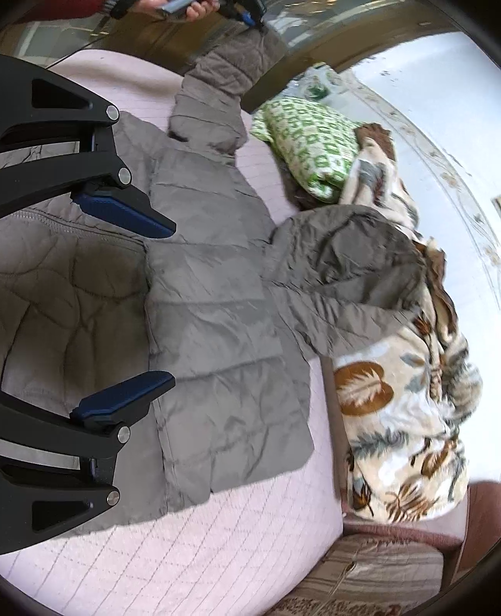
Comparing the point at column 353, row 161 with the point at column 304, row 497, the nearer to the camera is the point at column 304, row 497.
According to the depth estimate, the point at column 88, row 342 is sixteen centimetres from the camera.
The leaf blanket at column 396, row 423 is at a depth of thirty-two centimetres.
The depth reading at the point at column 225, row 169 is thirty-one centimetres.
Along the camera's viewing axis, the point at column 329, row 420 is forty-one centimetres out.
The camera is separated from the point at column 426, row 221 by fifty-five centimetres.
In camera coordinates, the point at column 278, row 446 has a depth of twenty-two centimetres.
